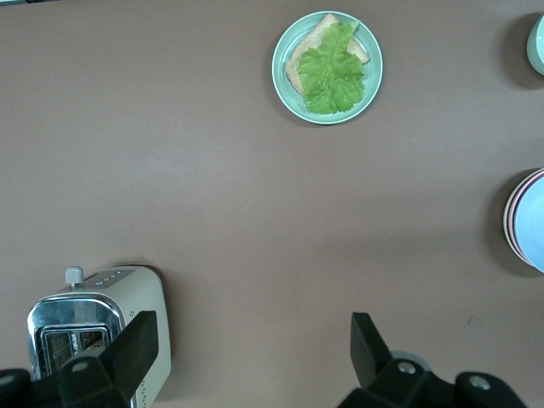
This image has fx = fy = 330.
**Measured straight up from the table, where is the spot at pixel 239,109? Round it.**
0.00 m

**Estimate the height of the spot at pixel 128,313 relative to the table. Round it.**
0.14 m

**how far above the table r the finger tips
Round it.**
0.48 m

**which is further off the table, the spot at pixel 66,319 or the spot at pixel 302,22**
The spot at pixel 66,319

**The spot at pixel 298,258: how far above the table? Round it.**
0.00 m

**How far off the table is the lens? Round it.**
0.64 m

